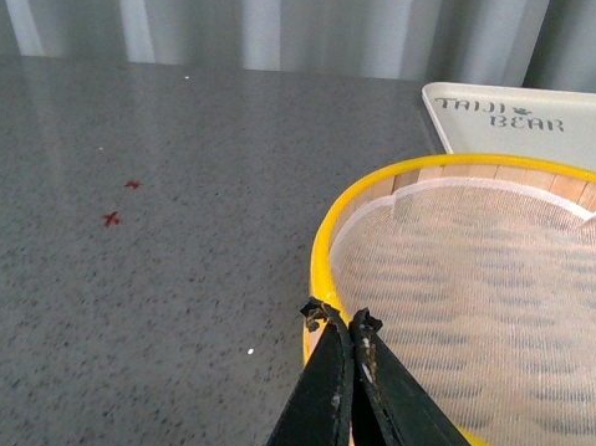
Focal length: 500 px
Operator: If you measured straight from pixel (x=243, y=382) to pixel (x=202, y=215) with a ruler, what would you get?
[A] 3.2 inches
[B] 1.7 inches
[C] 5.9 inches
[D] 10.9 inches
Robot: C
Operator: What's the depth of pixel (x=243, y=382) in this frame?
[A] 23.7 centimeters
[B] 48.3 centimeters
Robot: A
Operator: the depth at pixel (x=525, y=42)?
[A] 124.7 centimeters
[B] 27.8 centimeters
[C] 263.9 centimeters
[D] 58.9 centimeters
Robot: D
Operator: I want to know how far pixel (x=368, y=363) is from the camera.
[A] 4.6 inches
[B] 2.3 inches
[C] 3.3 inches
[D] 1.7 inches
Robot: C
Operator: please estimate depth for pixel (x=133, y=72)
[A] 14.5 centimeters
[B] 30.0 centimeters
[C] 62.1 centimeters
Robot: C
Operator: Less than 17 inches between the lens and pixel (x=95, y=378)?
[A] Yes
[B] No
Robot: A
